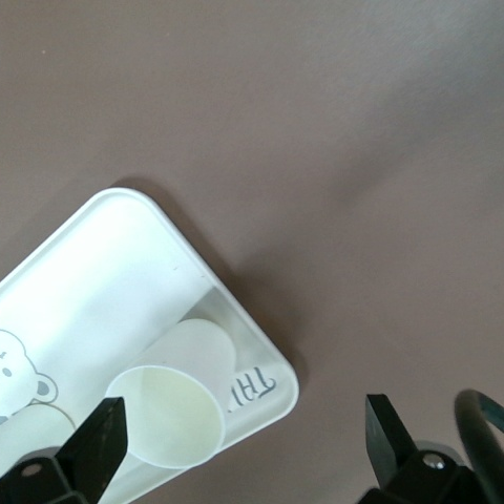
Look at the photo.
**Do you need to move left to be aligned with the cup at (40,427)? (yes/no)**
yes

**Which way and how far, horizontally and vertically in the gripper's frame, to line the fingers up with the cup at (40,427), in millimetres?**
left 184 mm and down 108 mm

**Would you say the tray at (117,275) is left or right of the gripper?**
left

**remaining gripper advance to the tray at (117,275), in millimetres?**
152 mm

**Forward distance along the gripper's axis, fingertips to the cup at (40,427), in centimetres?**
16.7 cm

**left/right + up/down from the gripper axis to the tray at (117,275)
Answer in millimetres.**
left 107 mm and up 26 mm

